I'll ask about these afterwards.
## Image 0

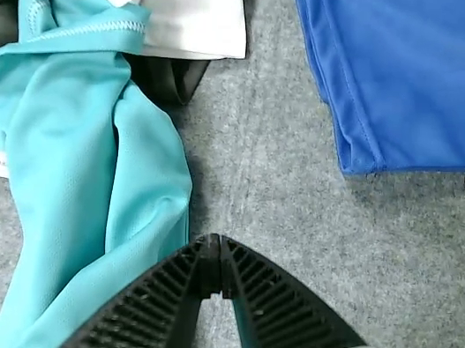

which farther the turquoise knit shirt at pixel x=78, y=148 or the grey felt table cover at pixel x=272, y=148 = grey felt table cover
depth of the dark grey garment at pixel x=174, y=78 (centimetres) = 27.3
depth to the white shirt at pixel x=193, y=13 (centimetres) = 26.3
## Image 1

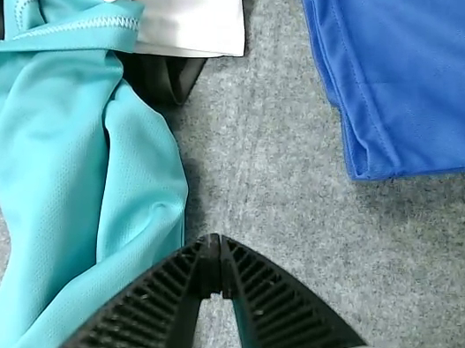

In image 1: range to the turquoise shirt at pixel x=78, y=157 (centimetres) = 20.2
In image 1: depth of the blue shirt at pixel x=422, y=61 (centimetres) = 22.9
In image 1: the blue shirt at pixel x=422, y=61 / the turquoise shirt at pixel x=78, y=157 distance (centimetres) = 19.4
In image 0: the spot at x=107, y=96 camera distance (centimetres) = 22.5
